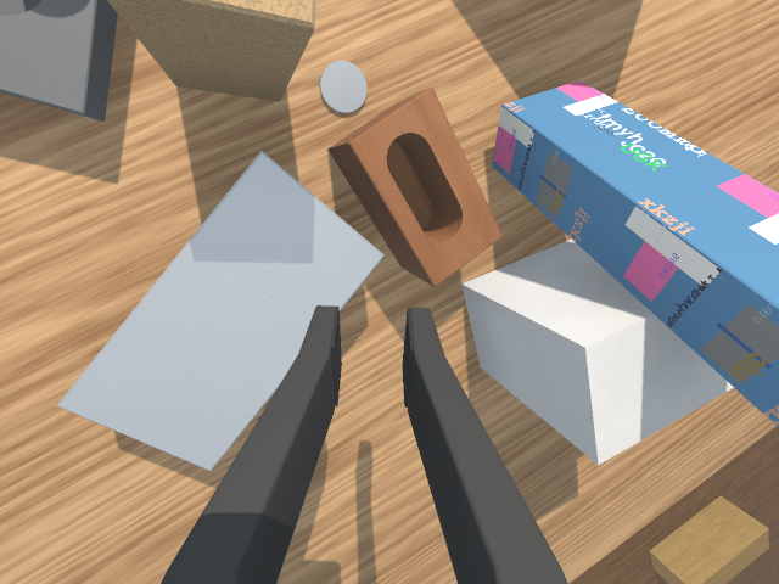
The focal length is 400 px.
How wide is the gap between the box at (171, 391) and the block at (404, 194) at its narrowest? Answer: about 1.1 centimetres
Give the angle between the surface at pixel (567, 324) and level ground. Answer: about 90°
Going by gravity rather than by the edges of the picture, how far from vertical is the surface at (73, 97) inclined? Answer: about 90°
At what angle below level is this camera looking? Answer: about 65°
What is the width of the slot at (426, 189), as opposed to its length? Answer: about 1.9 centimetres
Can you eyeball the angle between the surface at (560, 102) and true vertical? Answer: about 32°
